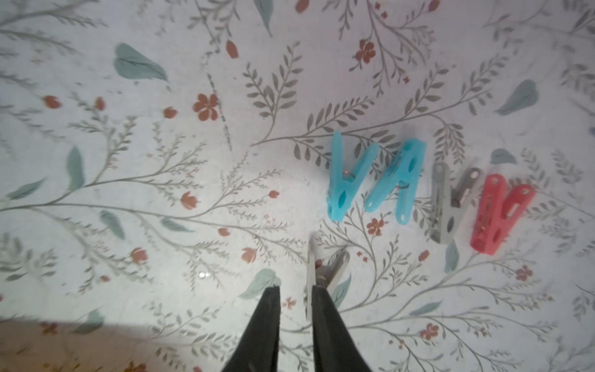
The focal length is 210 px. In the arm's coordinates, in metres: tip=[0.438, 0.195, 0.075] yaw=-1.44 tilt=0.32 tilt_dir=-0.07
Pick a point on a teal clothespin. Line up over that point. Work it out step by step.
Teal clothespin: pixel (403, 171)
Spot straight below the gripper: (290, 240)
Offset right in the image ≈ 0.077 m
Offset up in the image ≈ 0.050 m
Image right, in the arm's axes = (cos(yaw), sin(yaw)) = (cos(-1.44), sin(-1.44)) = (0.130, -0.991)
Image up, in the arm's axes = (-sin(yaw), cos(yaw)) = (0.991, 0.130)
Move = offset right · image right + offset up · image up = 0.077 · (0.130, -0.991) + 0.050 · (0.991, 0.130) = (0.060, -0.070) m
Target = tip + move = (0.438, 0.195) + (0.060, -0.070) = (0.498, 0.125) m
Length of the move = √(0.060² + (-0.070)²) = 0.092 m
Lined up already (within 0.02 m)? 0.092 ≥ 0.02, so no
